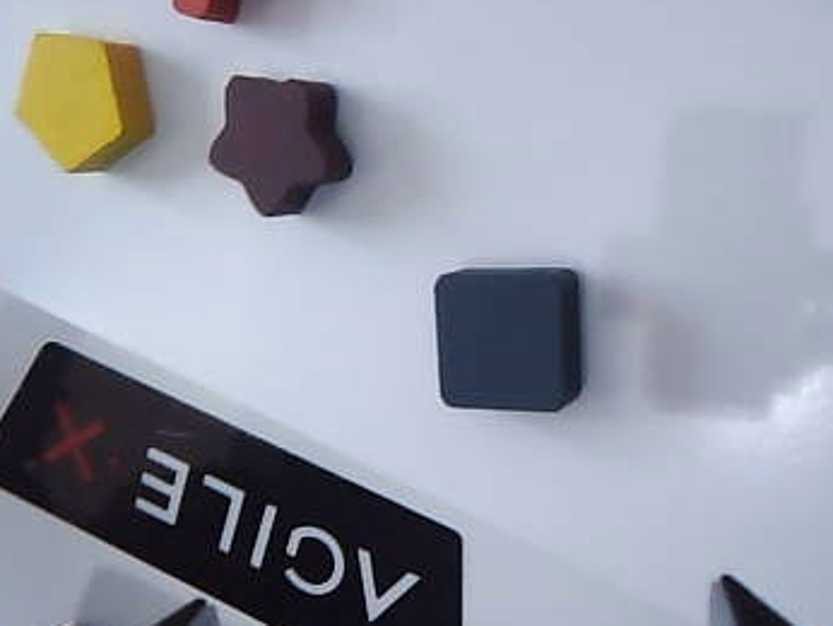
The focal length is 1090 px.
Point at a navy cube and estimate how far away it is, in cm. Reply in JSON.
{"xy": [509, 321], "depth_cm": 24.7}
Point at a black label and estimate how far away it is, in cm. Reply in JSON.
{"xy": [280, 538], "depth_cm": 34.8}
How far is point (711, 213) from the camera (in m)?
0.248
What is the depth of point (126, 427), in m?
0.356
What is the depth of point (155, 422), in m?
0.352
